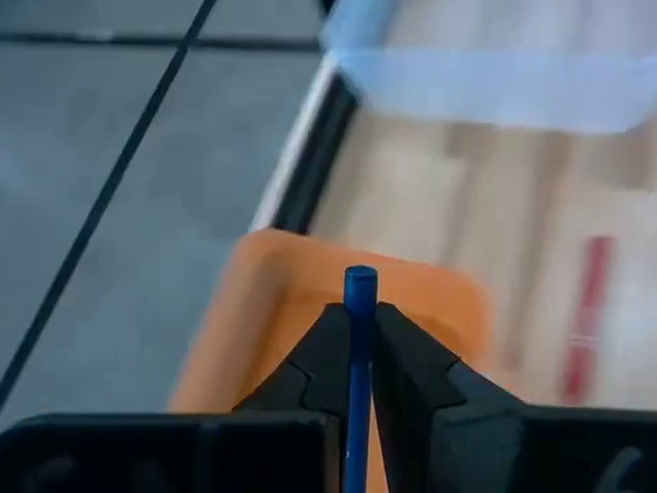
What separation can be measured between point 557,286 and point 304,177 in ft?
0.52

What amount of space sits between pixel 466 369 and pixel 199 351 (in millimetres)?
170

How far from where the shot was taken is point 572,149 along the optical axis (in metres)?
0.25

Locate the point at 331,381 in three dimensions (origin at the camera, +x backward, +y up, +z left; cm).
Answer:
(-6.7, -2.0, 0.0)

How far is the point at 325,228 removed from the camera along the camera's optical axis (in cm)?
28.3

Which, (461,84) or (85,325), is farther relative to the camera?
(85,325)

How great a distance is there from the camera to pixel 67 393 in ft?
4.49

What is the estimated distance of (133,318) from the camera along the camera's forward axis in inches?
54.97

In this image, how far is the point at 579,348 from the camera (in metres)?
0.21

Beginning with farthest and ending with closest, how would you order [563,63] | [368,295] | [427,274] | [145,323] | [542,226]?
1. [145,323]
2. [542,226]
3. [563,63]
4. [427,274]
5. [368,295]

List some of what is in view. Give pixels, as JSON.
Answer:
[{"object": "blue pen", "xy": [359, 359]}]

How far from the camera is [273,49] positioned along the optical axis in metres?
1.64

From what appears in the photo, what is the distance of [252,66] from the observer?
1.64 metres

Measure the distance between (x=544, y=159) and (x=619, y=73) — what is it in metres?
0.06

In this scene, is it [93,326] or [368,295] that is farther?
[93,326]

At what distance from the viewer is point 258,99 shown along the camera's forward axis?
1.57m

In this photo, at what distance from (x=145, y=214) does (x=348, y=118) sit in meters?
1.40

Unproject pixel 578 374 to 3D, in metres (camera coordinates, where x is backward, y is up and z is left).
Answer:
(-0.206, -0.059, -0.116)
